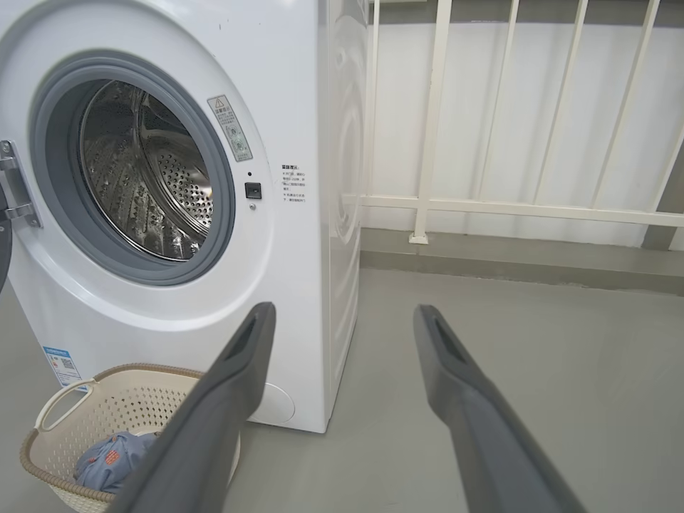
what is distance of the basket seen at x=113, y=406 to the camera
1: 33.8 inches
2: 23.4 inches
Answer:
2
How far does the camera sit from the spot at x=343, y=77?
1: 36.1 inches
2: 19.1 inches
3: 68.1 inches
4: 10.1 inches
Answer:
2
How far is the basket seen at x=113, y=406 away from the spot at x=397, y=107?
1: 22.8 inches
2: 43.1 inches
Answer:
2
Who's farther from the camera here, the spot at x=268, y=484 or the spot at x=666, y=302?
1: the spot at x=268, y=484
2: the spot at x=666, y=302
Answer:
2
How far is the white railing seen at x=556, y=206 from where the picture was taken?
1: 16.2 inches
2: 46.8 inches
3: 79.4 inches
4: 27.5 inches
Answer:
2
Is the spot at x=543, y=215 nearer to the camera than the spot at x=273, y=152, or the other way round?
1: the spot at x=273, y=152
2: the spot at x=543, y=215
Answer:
1
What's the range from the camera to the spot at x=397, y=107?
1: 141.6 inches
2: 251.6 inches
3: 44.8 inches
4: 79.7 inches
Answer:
3
